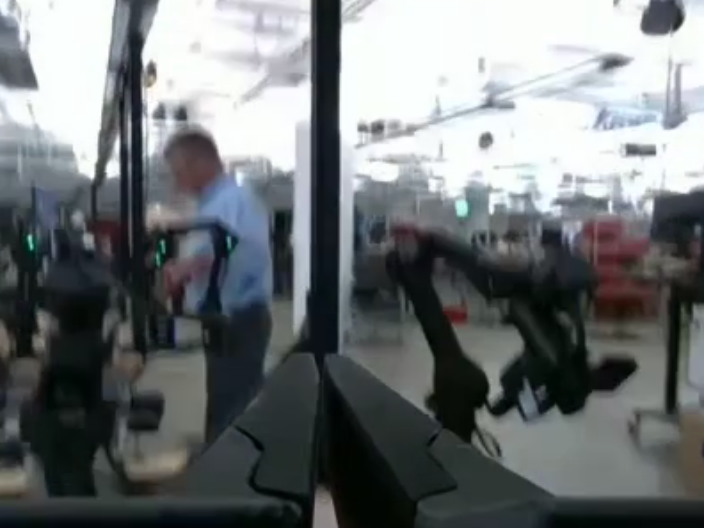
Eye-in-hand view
Quick one: depth of the spot at pixel (262, 107)? No need to be exact. about 428cm
Please tell me the depth of the spot at pixel (600, 169) as seen from the camera. No need to be exact. about 472cm
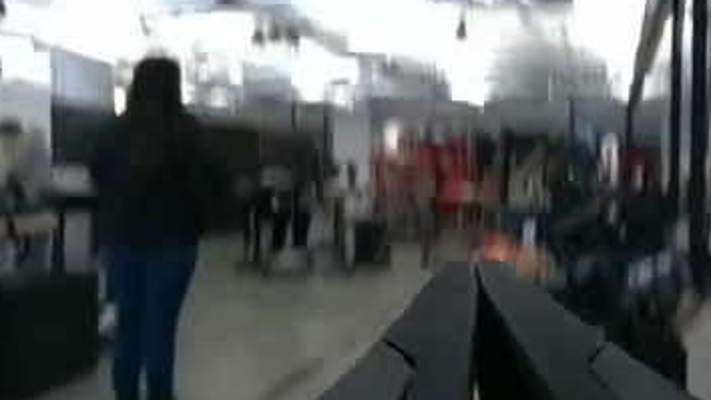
Quick one: depth of the spot at pixel (533, 5)? No need to be exact. about 490cm
Please tell me the depth of the spot at pixel (394, 115) as seen from the camera. No need to be exact. about 524cm
